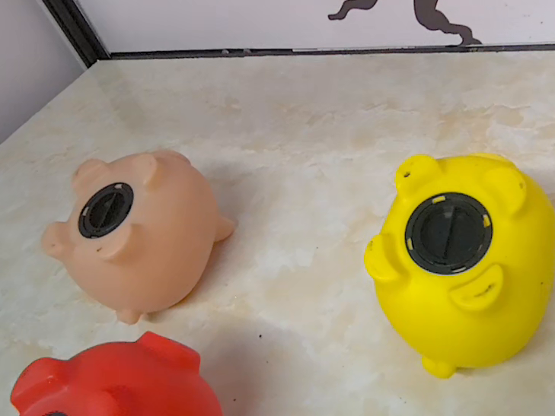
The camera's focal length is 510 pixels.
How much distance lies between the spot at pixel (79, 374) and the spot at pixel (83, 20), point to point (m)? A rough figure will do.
Estimated: 0.72 meters.
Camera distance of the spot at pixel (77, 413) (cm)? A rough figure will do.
Its depth is about 27 centimeters.
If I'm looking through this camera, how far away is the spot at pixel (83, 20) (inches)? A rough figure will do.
35 inches from the camera.
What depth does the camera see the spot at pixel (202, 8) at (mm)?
I'd say 751 millimeters.
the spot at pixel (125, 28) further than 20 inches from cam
yes
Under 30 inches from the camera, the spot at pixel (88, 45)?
no
